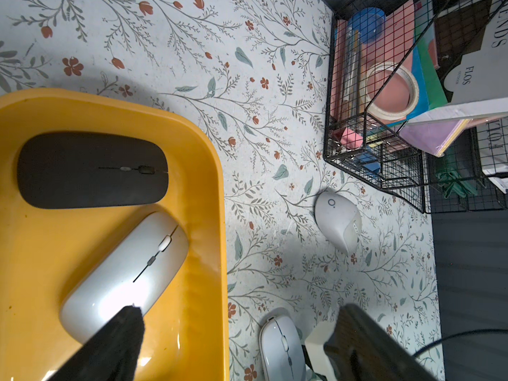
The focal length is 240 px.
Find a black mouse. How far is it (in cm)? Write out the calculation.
Pixel: (78, 169)
Opposite edges: (90, 132), (94, 207)
Size in pixels = √((94 - 90)² + (207 - 132)²) = 75 px
True size ≈ 5.6 cm
Distance from the camera = focal length · true size / size in pixels = 240 · 5.6 / 75 = 17.9 cm
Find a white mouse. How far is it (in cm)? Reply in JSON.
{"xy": [278, 340], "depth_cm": 27.9}
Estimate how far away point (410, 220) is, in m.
0.56
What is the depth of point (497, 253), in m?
0.58
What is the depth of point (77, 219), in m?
0.20
